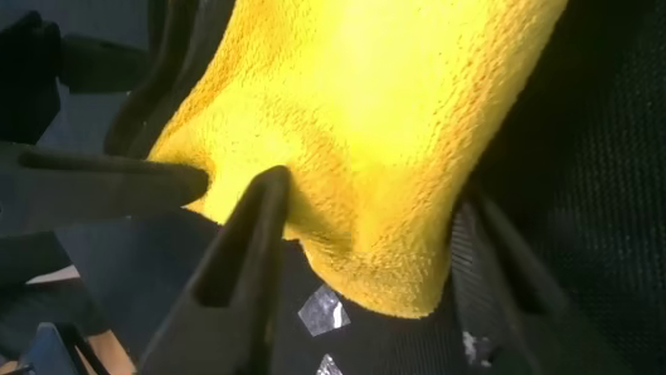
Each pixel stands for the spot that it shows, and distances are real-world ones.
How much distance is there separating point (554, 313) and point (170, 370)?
7.0 cm

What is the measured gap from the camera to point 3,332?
907mm

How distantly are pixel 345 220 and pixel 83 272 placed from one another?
0.382m

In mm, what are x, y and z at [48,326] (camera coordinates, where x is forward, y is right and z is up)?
(451, -323, -158)

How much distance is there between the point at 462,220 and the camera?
10.2 cm

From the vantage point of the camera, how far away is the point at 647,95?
0.335 feet

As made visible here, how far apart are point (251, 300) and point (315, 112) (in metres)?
0.071

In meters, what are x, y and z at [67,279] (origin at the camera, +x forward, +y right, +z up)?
(1.073, -0.713, -0.248)

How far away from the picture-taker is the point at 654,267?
0.345 feet

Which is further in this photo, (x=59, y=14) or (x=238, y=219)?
(x=59, y=14)

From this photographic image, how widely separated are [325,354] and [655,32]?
16.5cm

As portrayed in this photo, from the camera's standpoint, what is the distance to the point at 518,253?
0.296 ft

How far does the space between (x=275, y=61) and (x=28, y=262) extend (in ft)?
3.852

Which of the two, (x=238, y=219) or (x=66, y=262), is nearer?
(x=238, y=219)

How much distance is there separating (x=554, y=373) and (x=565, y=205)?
0.205 feet

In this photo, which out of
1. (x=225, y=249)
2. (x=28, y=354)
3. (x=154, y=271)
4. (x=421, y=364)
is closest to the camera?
(x=225, y=249)

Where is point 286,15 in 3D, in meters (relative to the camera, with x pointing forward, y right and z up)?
(0.135, -0.015, 0.056)

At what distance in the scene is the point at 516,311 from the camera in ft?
0.257

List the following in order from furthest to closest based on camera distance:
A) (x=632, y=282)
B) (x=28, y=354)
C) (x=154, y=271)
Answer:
(x=28, y=354) → (x=154, y=271) → (x=632, y=282)

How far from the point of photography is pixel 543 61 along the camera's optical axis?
116 millimetres

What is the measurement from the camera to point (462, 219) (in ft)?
0.336

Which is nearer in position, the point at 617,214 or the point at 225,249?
the point at 225,249

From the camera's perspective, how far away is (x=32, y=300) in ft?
3.196
